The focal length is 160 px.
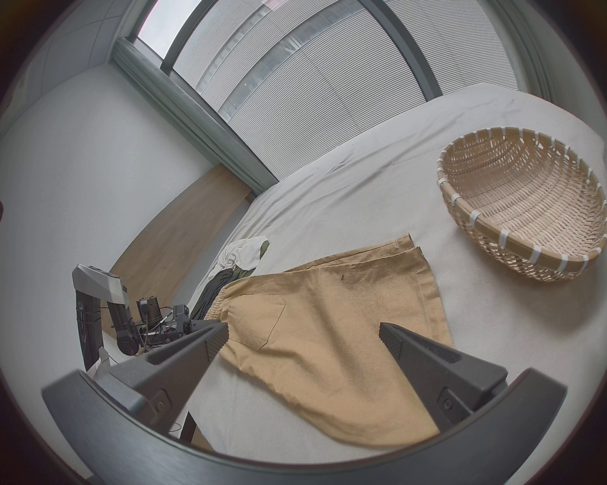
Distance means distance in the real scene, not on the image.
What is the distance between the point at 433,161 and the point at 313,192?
0.427 meters

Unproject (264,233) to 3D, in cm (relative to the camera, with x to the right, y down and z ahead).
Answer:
(-17.0, -4.3, 70.3)

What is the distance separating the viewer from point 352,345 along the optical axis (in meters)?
0.183

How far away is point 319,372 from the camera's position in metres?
0.178

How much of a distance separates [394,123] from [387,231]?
768mm

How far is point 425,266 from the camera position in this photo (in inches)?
7.49

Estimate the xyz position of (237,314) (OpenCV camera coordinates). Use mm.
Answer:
(-142, 156, 325)

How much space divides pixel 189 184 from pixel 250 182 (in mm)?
518

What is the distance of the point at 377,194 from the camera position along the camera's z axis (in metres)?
0.373

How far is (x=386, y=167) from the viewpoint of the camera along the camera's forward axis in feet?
1.374

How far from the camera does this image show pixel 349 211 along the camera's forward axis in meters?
0.403

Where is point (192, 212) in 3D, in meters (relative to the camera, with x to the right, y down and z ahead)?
(-0.782, -0.213, 1.010)

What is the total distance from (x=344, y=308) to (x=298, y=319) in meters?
0.079

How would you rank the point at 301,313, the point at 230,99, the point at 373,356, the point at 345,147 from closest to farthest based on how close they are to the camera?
the point at 373,356 < the point at 301,313 < the point at 345,147 < the point at 230,99

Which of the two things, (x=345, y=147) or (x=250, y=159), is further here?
(x=250, y=159)

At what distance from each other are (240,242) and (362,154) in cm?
63.4

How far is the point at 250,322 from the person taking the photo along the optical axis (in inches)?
11.66

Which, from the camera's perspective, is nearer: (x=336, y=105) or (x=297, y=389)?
(x=297, y=389)

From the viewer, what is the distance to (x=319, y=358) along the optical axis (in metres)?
0.194

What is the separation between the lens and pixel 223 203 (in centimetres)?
121.7

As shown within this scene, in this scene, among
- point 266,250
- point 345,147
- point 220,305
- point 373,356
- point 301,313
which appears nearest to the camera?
point 373,356

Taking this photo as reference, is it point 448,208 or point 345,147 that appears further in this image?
point 345,147

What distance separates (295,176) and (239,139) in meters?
0.650
